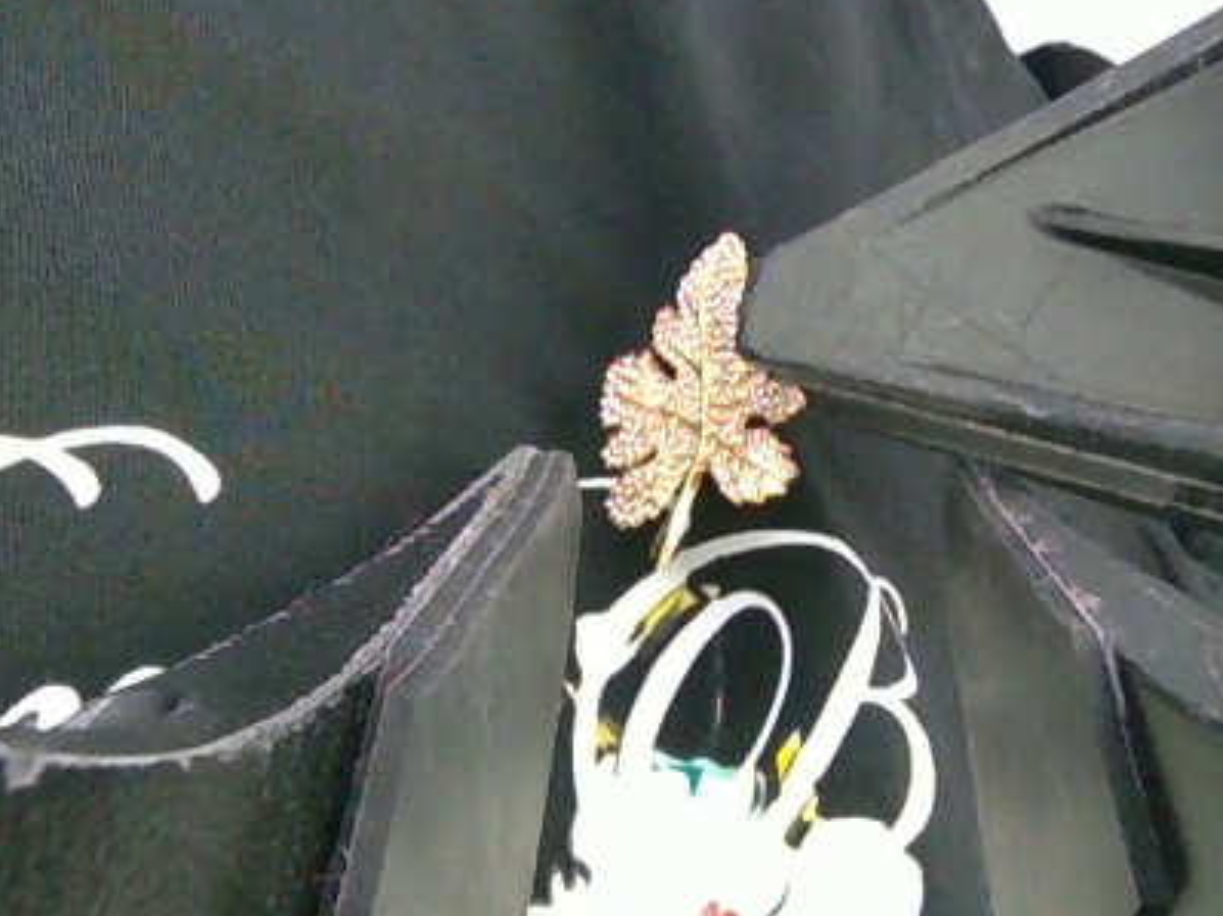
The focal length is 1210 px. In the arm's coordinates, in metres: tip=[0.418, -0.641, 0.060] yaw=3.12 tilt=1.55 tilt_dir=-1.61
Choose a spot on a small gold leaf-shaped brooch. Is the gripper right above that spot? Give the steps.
Small gold leaf-shaped brooch: pixel (691, 408)
Going straight down, the gripper lands at: (757, 484)
Offset right in the image: about 0.003 m
Offset up in the image: about 0.021 m
Image right, in the arm's axes = (cos(yaw), sin(yaw)) = (cos(3.12), sin(3.12)) = (-1.000, 0.022)
Image up, in the arm's axes = (-sin(yaw), cos(yaw)) = (-0.022, -1.000)
Move = offset right * image right + offset up * image up = 0.003 * (-1.000, 0.022) + 0.021 * (-0.022, -1.000) = (-0.003, -0.021) m
New position = tip + move = (0.418, -0.641) + (-0.003, -0.021) = (0.415, -0.662) m
Distance to move = sqrt((-0.003)^2 + (-0.021)^2) = 0.021 m
Lined up (within 0.02 m)? 0.021 >= 0.02, so no
